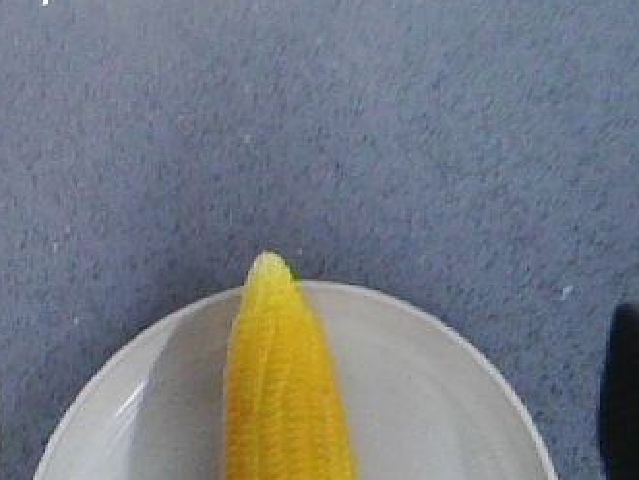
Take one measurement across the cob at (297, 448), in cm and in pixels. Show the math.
Physical span: about 4.5 cm
Edge pixels: (224, 453), (349, 446)
Span in the image = sqrt((349 - 224)^2 + (453 - 446)^2) = 125 px
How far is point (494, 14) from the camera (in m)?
0.539
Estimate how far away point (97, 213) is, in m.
0.473
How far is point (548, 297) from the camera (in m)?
0.420
